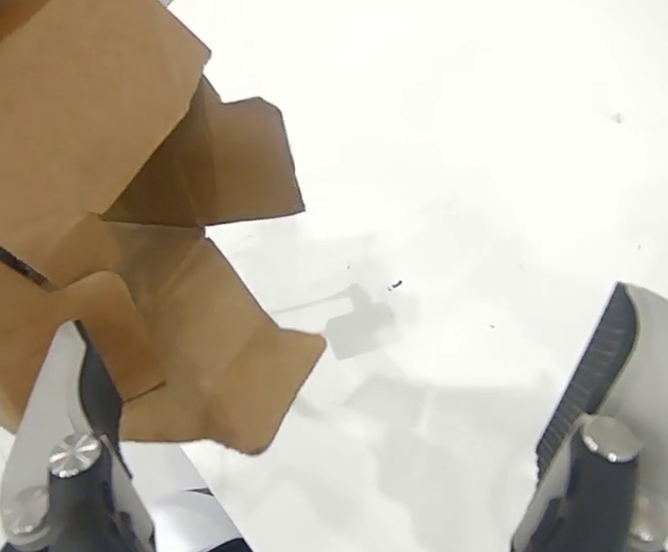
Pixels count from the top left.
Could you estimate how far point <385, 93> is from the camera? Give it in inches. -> Somewhere near 17.8 inches.
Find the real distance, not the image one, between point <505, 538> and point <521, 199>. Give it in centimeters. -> Looks like 23.5 centimeters.
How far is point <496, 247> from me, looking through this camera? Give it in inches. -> Its depth is about 14.5 inches.
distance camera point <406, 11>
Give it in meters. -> Its depth is about 0.482 meters.
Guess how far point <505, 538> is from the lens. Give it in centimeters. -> The camera is 29.8 centimeters from point <505, 538>.
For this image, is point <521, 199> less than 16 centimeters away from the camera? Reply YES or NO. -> NO.
